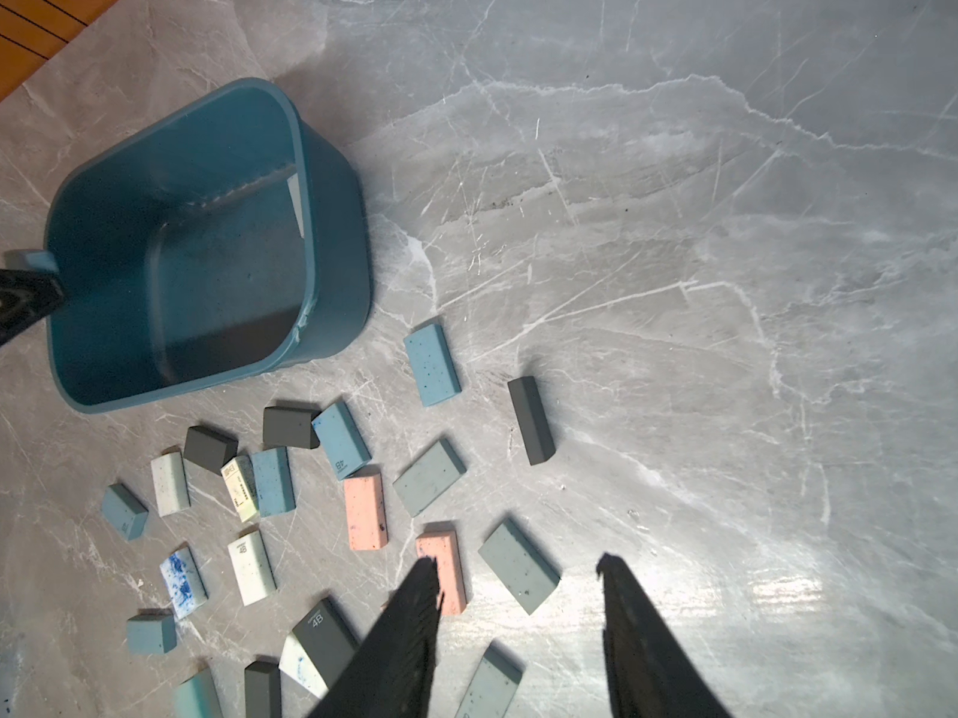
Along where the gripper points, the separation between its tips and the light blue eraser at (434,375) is 0.158 m.
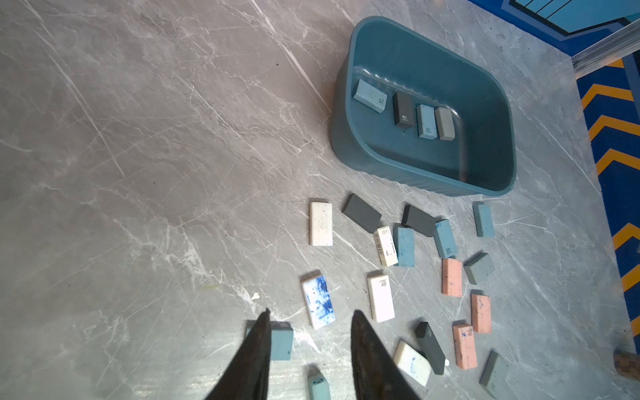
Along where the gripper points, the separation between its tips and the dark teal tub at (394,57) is 0.272 m.
